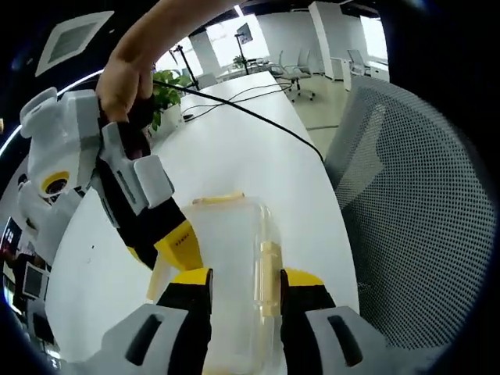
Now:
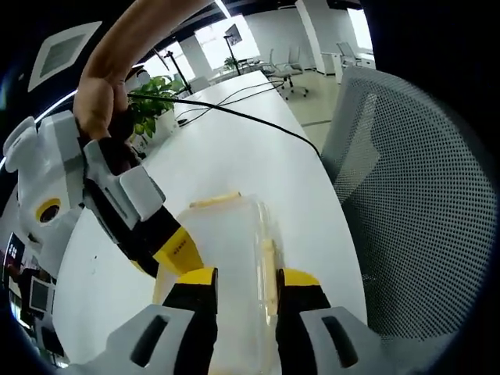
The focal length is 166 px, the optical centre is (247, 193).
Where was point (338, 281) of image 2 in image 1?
[334, 286]
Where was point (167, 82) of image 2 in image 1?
[175, 76]
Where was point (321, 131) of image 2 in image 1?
[326, 136]
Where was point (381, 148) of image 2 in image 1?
[385, 159]
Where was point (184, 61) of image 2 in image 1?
[193, 56]
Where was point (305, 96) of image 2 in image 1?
[311, 100]
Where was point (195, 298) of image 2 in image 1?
on the gripper
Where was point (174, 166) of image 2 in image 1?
[178, 161]
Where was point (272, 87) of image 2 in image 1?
[279, 88]
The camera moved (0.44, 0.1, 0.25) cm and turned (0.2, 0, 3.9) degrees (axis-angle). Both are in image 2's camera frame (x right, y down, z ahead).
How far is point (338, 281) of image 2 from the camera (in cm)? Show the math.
Match in image 1: (334, 286)
Lens distortion: too large to triangulate
Depth ≈ 14.2 cm
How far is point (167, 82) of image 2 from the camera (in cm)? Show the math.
Match in image 1: (175, 76)
Lens distortion: too large to triangulate
Depth ≈ 53.2 cm
